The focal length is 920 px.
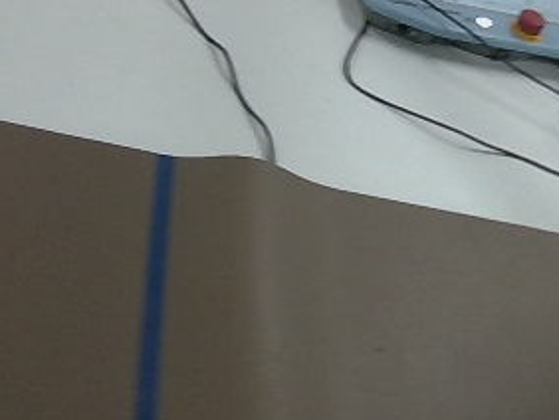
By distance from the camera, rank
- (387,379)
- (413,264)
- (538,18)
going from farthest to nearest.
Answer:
(538,18) → (413,264) → (387,379)

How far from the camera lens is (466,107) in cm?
78.4

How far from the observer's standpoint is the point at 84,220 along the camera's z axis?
19.34 inches

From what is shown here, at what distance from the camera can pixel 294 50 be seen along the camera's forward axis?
2.606ft

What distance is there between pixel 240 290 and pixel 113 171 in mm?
102

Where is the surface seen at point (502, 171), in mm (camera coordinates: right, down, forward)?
(181, -31, 736)

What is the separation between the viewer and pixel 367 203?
0.53 meters

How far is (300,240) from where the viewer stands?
507 millimetres

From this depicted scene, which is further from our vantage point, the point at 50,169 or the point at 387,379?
the point at 50,169

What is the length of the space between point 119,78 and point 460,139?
277mm

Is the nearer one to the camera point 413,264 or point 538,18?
point 413,264

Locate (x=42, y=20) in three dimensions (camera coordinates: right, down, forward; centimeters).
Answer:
(-18.7, -15.2, 75.8)

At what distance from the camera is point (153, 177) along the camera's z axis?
519 millimetres

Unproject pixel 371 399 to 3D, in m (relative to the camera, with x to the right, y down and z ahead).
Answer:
(0.045, 0.091, 0.446)

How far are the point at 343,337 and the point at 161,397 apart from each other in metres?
0.10

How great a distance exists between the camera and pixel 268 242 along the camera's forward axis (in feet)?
1.65

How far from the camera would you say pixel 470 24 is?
2.709ft

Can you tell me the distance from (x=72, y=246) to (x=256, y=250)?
9.2 cm

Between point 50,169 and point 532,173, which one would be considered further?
point 532,173

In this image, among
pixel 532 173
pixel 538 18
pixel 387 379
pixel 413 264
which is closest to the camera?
pixel 387 379

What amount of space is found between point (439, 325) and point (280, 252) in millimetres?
93

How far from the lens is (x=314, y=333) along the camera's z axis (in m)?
0.47

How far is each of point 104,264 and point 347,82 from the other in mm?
362
